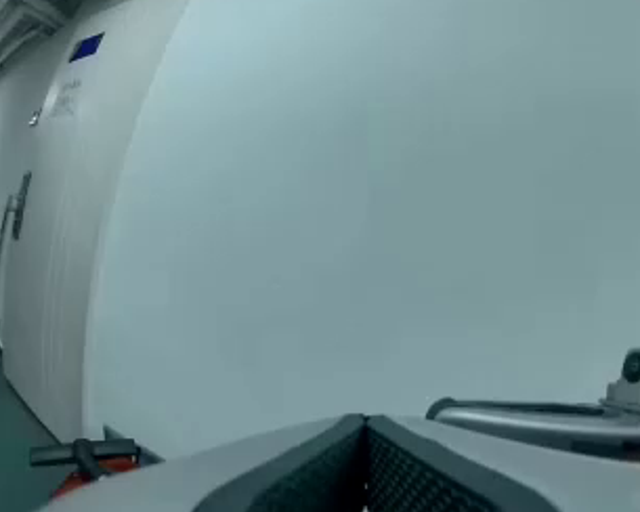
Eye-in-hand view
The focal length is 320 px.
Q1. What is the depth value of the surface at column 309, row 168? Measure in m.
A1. roughly 0.699 m

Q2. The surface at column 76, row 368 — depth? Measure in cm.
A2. roughly 104.2 cm

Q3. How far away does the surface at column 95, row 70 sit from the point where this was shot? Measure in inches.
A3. roughly 47.3 in

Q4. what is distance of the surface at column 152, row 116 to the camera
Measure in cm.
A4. roughly 96.7 cm

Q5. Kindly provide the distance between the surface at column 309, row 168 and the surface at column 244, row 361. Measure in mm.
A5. roughly 471 mm

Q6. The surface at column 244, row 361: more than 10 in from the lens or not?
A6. yes

